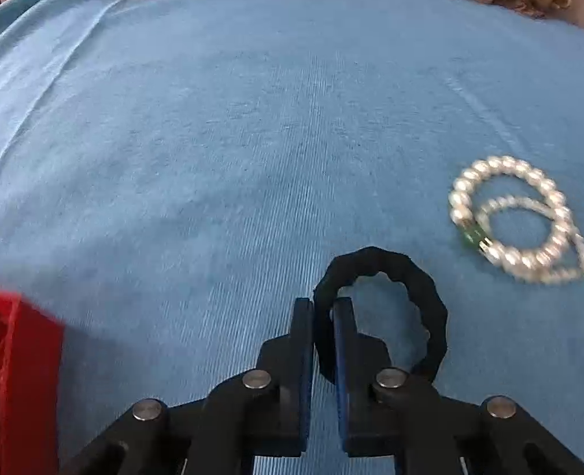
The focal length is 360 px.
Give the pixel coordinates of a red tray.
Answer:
(20, 349)

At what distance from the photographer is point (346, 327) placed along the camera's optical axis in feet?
0.330

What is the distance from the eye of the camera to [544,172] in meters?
0.165

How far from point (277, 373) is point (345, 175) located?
108 mm

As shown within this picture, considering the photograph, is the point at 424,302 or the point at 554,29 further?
the point at 554,29

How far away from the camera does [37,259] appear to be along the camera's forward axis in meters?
0.150

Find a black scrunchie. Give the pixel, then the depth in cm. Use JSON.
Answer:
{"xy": [410, 282], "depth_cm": 13.6}

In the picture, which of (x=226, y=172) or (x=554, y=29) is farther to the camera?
(x=554, y=29)

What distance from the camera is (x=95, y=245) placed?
154 millimetres

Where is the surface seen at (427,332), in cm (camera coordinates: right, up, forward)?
(5.3, -3.8, 13.0)

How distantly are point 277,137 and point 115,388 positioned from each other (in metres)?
0.142

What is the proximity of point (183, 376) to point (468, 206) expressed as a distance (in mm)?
145

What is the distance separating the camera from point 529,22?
0.255m

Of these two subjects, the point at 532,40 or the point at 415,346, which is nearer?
the point at 415,346

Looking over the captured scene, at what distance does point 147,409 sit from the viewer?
69mm

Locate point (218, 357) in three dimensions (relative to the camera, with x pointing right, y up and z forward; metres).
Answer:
(-0.029, -0.046, 0.130)

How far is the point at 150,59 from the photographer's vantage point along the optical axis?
0.223m

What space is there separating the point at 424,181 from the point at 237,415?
0.138m

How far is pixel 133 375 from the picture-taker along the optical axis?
0.417ft

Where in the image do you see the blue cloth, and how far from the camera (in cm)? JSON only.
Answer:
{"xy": [211, 129], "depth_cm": 18.4}
